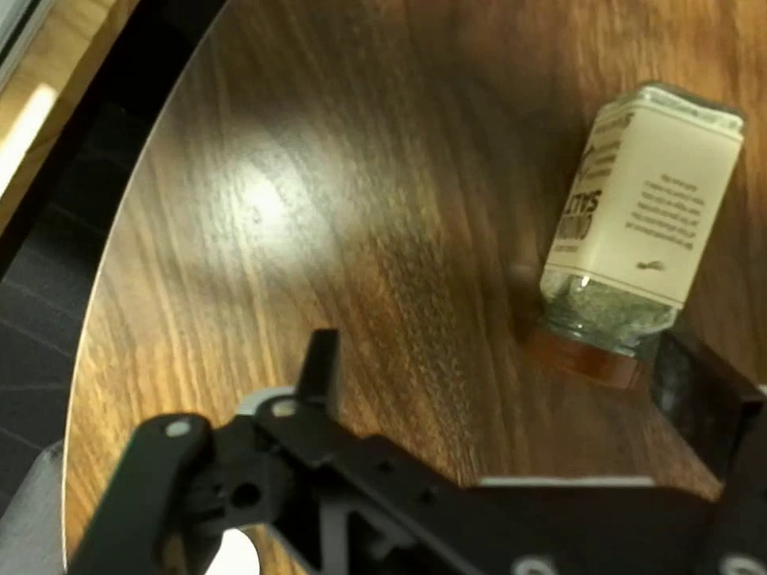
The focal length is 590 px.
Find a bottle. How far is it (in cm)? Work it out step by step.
Pixel: (667, 136)
Edges: (591, 345), (683, 91)
Apparent size = sqrt((683 - 591)^2 + (345 - 91)^2) = 270 px
Actual size ≈ 9.3 cm
Depth = focal length * actual size / apparent size = 590 * 9.3 / 270 = 20.3 cm
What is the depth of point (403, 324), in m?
0.246
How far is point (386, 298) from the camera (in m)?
0.244
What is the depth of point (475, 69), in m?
0.237
